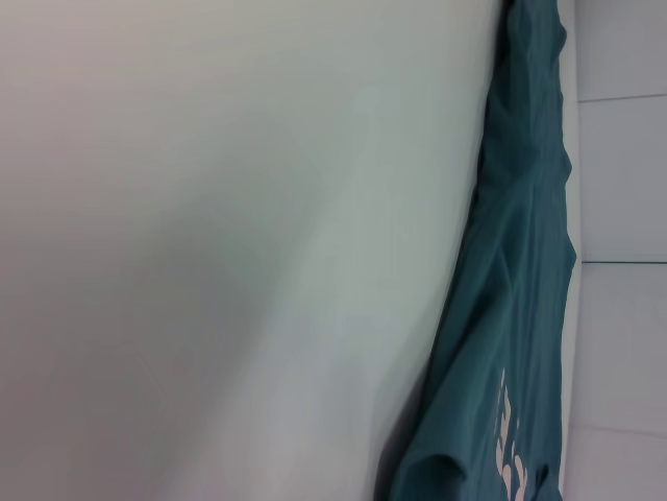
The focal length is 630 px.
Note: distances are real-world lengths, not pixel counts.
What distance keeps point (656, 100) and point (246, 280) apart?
3.657 feet

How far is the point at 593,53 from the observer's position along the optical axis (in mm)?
1032

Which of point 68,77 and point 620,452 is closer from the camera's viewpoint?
point 68,77

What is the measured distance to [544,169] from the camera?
62.9 centimetres

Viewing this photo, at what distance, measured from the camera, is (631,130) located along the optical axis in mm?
1109

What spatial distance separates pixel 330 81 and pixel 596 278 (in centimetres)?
128.2

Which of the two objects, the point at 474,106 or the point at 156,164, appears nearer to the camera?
the point at 156,164

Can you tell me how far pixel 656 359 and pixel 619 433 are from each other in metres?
0.170

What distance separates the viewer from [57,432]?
0.322ft

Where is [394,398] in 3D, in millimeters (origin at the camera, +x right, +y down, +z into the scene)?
(23, 49, 220)

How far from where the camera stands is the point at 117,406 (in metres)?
0.102

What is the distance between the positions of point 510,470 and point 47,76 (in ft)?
1.412

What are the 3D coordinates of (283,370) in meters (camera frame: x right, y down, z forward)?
(-0.010, 0.027, 0.147)

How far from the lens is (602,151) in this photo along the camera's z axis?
115.1 centimetres

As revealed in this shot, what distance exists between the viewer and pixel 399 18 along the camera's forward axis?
0.215m

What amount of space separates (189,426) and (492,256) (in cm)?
21.8

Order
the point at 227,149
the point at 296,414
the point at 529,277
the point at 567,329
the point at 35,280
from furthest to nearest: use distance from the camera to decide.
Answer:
the point at 567,329 → the point at 529,277 → the point at 296,414 → the point at 227,149 → the point at 35,280

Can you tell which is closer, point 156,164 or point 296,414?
point 156,164

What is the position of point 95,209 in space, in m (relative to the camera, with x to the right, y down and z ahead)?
(-0.036, -0.007, 0.100)

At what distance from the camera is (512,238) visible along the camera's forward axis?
332mm

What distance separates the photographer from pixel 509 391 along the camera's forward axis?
1.462 ft

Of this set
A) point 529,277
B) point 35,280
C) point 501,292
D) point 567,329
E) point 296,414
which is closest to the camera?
point 35,280

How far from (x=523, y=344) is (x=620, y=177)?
2.652 feet
